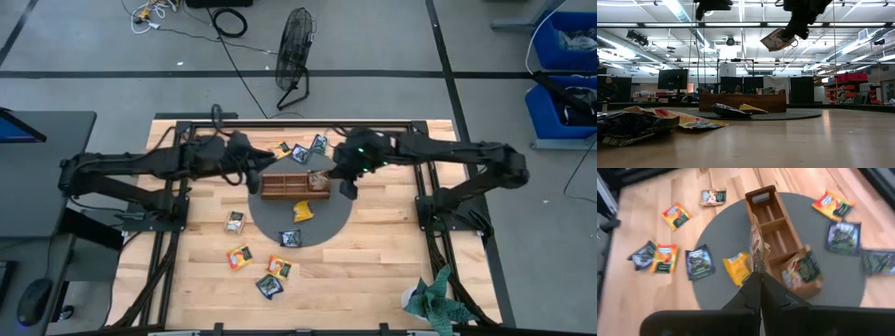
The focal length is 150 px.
Any idea how far the tray at pixel [776, 228] is from point [668, 198], in cm? Round it. Just the number. Answer: 37
Estimate the camera's range to the tray at pixel [776, 228]. I need it in cm. Round it. Just the number. Answer: 34
Next, the distance between point [886, 304] and point [770, 182]. I need it in cm. Round it. Just the number. Answer: 37
what is distance of point [886, 304] to the camera
I need it in cm. Round it. Just the number. Answer: 26
At what distance from the camera does point [769, 326] appear, in cm? Round it. Just the number. Answer: 8
